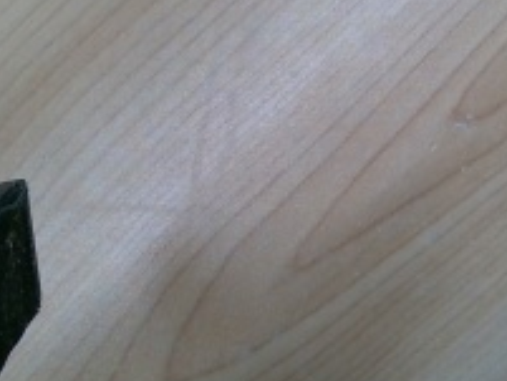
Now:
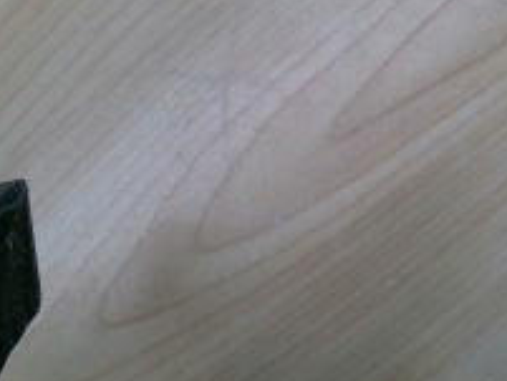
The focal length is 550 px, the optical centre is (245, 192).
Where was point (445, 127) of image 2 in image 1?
[403, 255]
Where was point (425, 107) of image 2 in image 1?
[383, 235]
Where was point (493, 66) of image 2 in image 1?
[446, 194]
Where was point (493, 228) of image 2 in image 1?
[453, 355]
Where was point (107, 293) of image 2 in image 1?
out of view
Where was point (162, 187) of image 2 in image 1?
[133, 320]
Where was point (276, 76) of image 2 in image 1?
[238, 208]
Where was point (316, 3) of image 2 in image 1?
[274, 134]
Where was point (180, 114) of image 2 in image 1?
[147, 247]
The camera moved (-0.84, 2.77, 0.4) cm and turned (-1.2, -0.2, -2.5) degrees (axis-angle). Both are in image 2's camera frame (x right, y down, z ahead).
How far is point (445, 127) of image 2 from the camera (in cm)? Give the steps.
In image 1: (403, 255)
Lens distortion: small
Without the rotation = (403, 255) rotated by (1.2, 0.2, 2.5) degrees = (402, 250)
Disparity in y = 250 - 127 = 123 px
Pixels from centre = 250 - 192 = 58 px
Depth = (focal length * move down - pixels from centre * move ahead) / disparity = (550 * 2.77 - 58 * 0.4) / 123 = (1523.5 - 23.2) / 123 = 1500.3 / 123 = 12.2 cm
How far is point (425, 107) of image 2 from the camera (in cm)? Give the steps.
In image 1: (383, 235)
Lens distortion: small
Without the rotation = (383, 235) rotated by (1.2, 0.2, 2.5) degrees = (383, 229)
Disparity in y = 229 - 107 = 122 px
Pixels from centre = 229 - 192 = 37 px
Depth = (focal length * move down - pixels from centre * move ahead) / disparity = (550 * 2.77 - 37 * 0.4) / 122 = (1523.5 - 14.8) / 122 = 1508.7 / 122 = 12.4 cm
